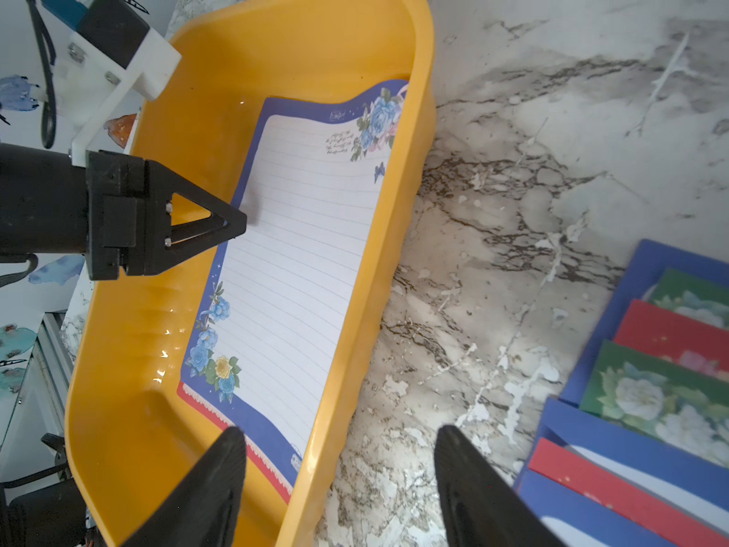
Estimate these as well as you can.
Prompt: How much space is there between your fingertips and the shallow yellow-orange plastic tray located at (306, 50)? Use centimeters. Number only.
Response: 22

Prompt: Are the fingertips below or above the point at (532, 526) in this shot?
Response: above

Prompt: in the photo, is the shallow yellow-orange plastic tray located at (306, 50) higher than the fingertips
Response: yes

